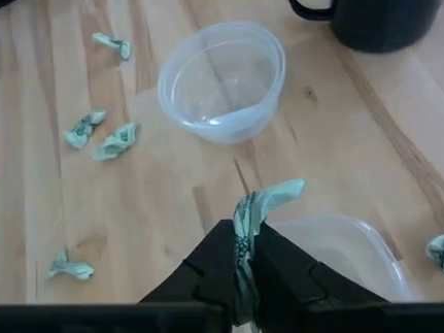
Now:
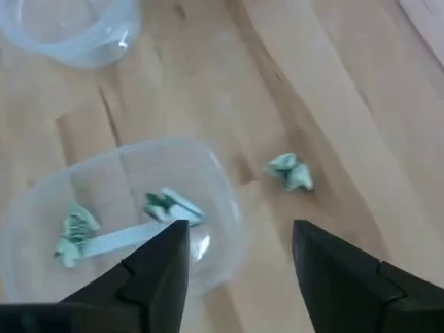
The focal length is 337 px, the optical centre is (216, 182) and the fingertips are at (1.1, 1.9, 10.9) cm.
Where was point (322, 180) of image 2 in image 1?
out of view
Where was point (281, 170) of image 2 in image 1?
[437, 251]
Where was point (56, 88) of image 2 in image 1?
[192, 159]
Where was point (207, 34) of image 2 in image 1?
[339, 116]
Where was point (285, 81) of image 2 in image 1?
[424, 161]
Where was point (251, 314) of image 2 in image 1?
out of view
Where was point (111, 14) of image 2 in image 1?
[259, 107]
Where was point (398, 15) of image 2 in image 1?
out of view
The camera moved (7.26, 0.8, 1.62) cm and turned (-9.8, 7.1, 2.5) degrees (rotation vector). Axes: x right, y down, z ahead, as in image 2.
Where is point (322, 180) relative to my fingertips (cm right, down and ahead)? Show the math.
Match in image 1: out of view, so can't triangulate
Depth ≈ 22.3 cm
Right of the camera = (x − centre x) × depth / focal length = (322 − 216) × 22.3 / 337 = 7.0 cm
Down from the camera = (y − centre y) × depth / focal length = (180 − 182) × 22.3 / 337 = -0.1 cm
Offset = (right, down, depth) − fingertips = (7.0, -0.1, 22.3) − (1.1, 1.9, 10.9) = (5.9, -2.0, 11.4) cm
Would closing now pinch that exact spot? no
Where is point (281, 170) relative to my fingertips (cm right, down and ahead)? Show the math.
Match in image 1: (437, 251)
Lens distortion: small
With the camera's turn undone = (437, 251) rotated by (9.8, -7.1, -2.5) degrees = (380, 182)
Disparity in x = 380 − 281 = 99 px
Pixels from centre = 380 − 216 = 164 px
Depth = (focal length × move right − pixels from centre × move ahead) / disparity = (337 × 7.26 − 164 × 1.62) / 99 = (2446.62 − 265.68) / 99 = 2180.94 / 99 = 22.0 cm
Right of the camera = (x − centre x) × depth / focal length = (281 − 216) × 22.0 / 337 = 4.2 cm
Down from the camera = (y − centre y) × depth / focal length = (170 − 182) × 22.0 / 337 = -0.8 cm
Offset = (right, down, depth) − fingertips = (4.2, -0.8, 22.0) − (1.1, 1.9, 10.9) = (3.1, -2.7, 11.1) cm
Would closing now pinch that exact spot? no
